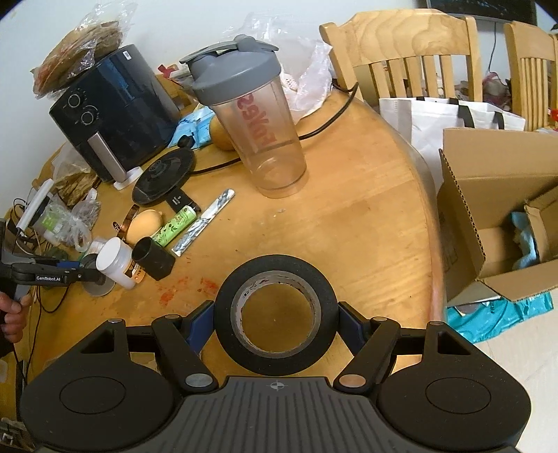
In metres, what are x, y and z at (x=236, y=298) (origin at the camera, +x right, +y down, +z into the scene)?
(-0.023, 0.028, 0.127)

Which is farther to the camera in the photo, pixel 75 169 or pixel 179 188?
pixel 75 169

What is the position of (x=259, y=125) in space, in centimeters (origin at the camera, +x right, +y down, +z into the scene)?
(-2.4, -12.0, 24.6)

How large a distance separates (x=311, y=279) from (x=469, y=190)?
1.274 feet

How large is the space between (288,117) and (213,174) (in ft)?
0.644

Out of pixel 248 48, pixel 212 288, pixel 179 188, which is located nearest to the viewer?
pixel 248 48

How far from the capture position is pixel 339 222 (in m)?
0.284

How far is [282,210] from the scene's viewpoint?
0.320 meters

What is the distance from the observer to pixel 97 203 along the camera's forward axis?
1.698 ft

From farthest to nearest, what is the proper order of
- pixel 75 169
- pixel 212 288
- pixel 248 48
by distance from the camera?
pixel 75 169
pixel 212 288
pixel 248 48

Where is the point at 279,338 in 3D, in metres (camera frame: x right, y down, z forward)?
(-0.003, 0.090, 0.232)

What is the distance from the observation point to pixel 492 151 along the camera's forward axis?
29.4cm

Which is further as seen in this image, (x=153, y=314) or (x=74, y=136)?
(x=74, y=136)

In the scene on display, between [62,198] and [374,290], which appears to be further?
[62,198]

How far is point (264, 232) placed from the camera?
0.309 meters

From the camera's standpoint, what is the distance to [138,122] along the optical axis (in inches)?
18.89

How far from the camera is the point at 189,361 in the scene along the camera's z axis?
6.4 centimetres

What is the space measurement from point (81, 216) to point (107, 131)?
20.7 centimetres

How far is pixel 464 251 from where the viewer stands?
30.6 centimetres

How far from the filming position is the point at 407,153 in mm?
312

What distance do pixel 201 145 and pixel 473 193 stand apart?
51.5cm

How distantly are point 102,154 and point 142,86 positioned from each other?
0.602 feet

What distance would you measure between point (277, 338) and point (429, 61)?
640 mm
